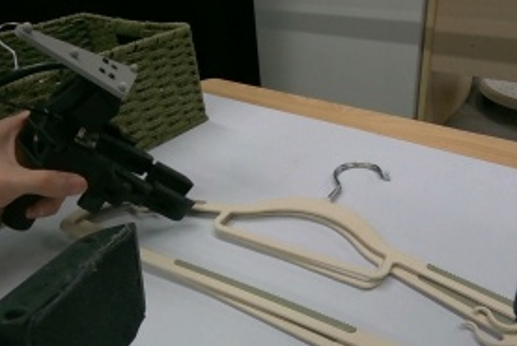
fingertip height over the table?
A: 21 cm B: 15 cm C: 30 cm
B: 15 cm

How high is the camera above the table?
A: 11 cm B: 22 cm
B: 22 cm

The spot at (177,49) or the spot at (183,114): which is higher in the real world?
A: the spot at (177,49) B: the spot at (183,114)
A: the spot at (177,49)

